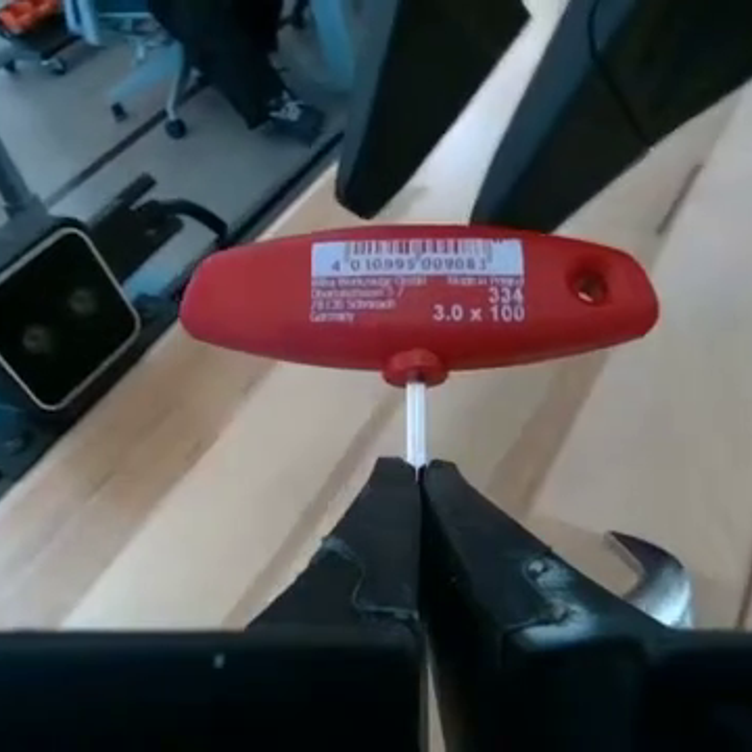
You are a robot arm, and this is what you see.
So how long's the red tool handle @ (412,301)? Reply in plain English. The longest side of the red tool handle @ (412,301) is approximately 78 millimeters.
